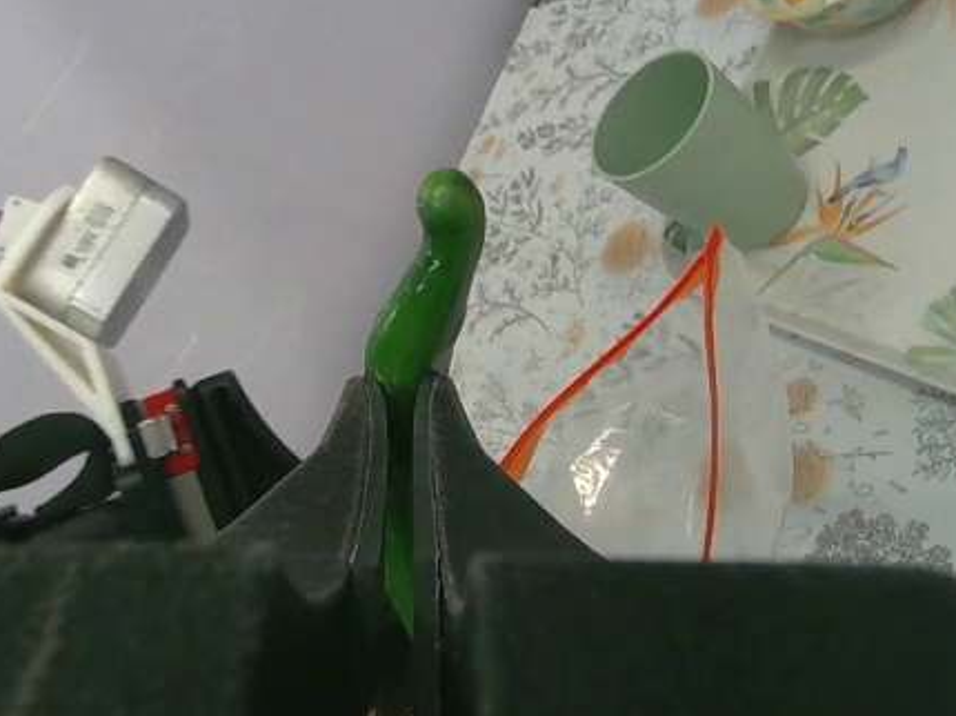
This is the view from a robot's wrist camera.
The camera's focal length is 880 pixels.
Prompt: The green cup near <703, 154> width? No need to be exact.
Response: 7 cm or so.

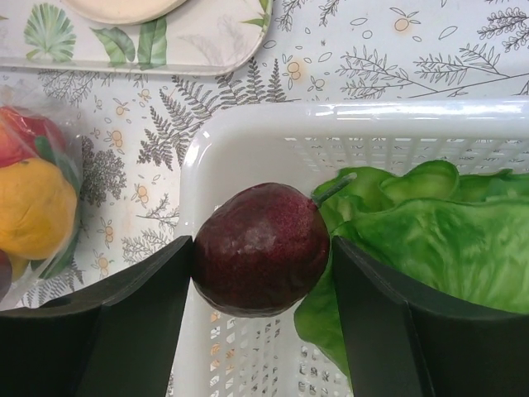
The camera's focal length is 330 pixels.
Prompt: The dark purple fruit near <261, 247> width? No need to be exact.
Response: 6 cm or so.

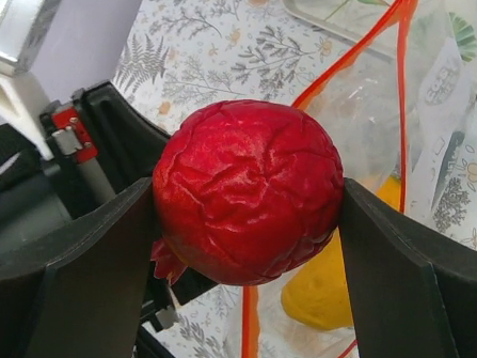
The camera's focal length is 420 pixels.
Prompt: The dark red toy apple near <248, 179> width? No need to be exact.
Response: 6 cm or so.

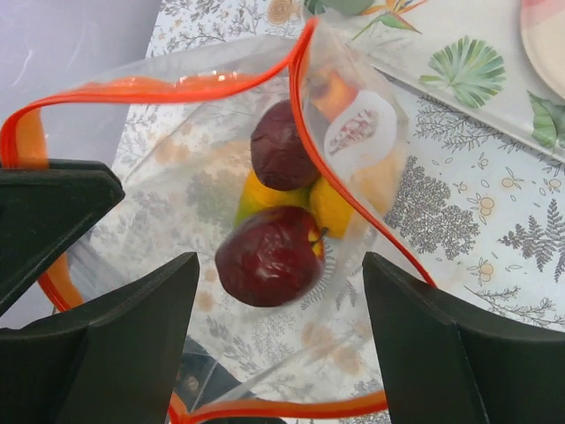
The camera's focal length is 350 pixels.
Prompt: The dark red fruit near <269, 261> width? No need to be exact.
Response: 8 cm or so.

